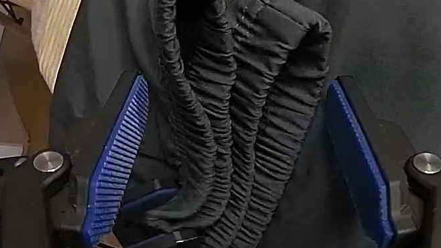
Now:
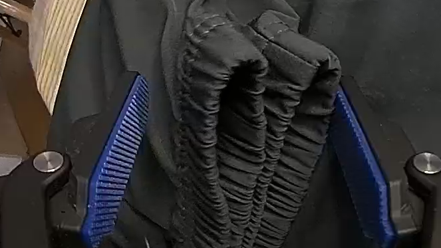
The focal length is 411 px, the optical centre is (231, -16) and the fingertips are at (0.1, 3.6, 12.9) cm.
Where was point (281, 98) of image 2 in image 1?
[270, 57]
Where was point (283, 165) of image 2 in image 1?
[276, 127]
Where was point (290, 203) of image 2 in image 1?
[283, 166]
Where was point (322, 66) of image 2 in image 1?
[313, 28]
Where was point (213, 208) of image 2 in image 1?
[205, 170]
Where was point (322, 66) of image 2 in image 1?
[313, 29]
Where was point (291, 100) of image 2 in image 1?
[280, 58]
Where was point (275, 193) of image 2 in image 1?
[268, 155]
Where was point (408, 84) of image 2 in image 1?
[392, 49]
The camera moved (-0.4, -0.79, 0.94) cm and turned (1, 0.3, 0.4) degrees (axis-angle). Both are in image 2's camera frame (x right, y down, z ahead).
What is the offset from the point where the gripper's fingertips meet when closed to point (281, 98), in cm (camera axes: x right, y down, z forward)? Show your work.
In image 1: (270, 57)
Lens distortion: too large to triangulate
Depth ≈ 12.0 cm
Right of the camera ≈ 1.5 cm
Down from the camera ≈ 3.5 cm
From the fingertips = (right, down, depth) − fingertips = (1.5, 3.5, 12.0) − (0.1, 3.6, 12.9) = (1.4, -0.1, -0.9) cm
If I closed now, would that point be between the fingertips? yes
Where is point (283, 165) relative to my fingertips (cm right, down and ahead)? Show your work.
In image 1: (276, 127)
Lens distortion: too large to triangulate
Depth ≈ 12.5 cm
Right of the camera ≈ 1.7 cm
Down from the camera ≈ 6.0 cm
From the fingertips = (right, down, depth) − fingertips = (1.7, 6.0, 12.5) − (0.1, 3.6, 12.9) = (1.6, 2.4, -0.4) cm
If I closed now, would that point be between the fingertips? no
